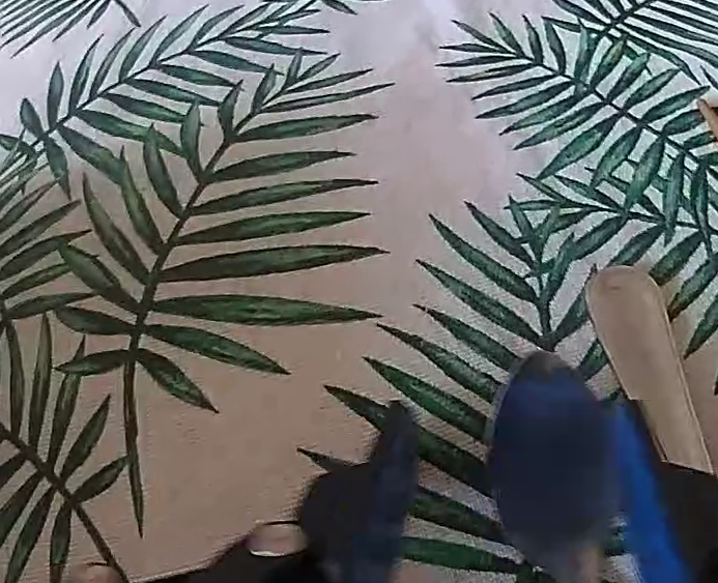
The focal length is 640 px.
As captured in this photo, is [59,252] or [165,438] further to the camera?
[59,252]

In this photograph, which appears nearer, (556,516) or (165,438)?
(556,516)

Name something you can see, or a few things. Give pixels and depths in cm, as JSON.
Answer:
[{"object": "leaf-print tablecloth", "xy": [331, 54], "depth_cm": 20.3}, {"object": "spoon", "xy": [549, 468], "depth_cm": 11.9}]

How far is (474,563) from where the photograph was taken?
0.12 meters

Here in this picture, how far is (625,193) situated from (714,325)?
0.149 feet

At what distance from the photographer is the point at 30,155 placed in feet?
0.63

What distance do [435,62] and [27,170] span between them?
14.0 centimetres

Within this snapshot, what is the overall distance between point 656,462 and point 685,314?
0.207ft

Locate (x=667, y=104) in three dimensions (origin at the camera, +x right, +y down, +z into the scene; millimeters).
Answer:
(97, -61, 180)

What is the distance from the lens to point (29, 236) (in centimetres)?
17.3

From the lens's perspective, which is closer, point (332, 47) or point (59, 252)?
point (59, 252)

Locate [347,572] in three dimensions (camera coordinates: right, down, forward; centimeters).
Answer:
(-0.3, 3.6, 7.8)

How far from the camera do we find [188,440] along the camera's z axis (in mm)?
136

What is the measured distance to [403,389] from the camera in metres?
0.14

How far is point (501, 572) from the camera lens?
114mm

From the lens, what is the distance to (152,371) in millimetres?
146

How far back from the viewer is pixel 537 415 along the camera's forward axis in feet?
0.41

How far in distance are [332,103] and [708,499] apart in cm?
15.3
